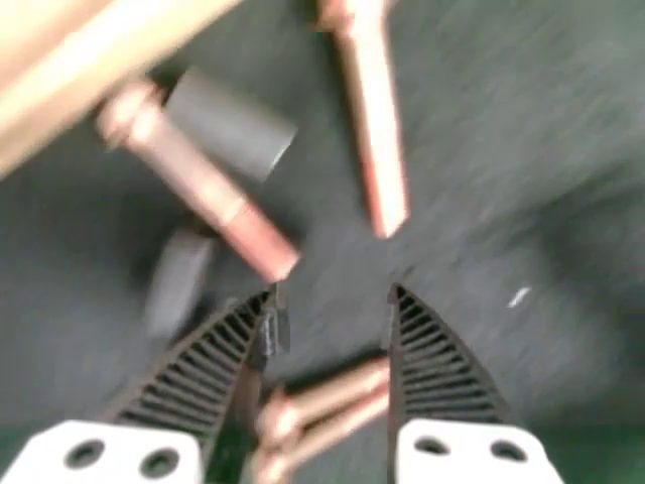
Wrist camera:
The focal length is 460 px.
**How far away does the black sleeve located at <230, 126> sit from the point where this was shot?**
12.7 centimetres.

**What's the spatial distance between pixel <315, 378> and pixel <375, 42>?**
11.2 centimetres.

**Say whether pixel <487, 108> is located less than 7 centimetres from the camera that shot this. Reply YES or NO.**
NO.

